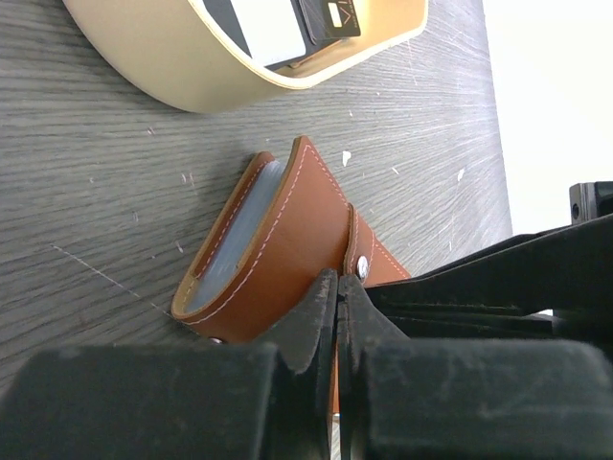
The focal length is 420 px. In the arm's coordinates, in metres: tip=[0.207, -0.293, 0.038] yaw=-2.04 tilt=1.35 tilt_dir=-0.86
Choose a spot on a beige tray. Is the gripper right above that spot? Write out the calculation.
Beige tray: at (160, 38)
Going straight down, the gripper lands at: (334, 282)
Error right in the picture ≈ -0.081 m
Error up in the picture ≈ 0.044 m
Picture right, in the arm's axes = (cos(yaw), sin(yaw)) = (cos(-2.04), sin(-2.04)) = (-0.452, -0.892)
Picture up, in the arm's axes = (-sin(yaw), cos(yaw)) = (0.892, -0.452)
Move = error right × picture right + error up × picture up = -0.081 × (-0.452, -0.892) + 0.044 × (0.892, -0.452) = (0.076, 0.052) m
New position = tip + move = (0.207, -0.293) + (0.076, 0.052) = (0.283, -0.241) m
Length of the move = √(0.076² + 0.052²) = 0.092 m
Lined up (within 0.02 m)? 0.092 ≥ 0.02, so no
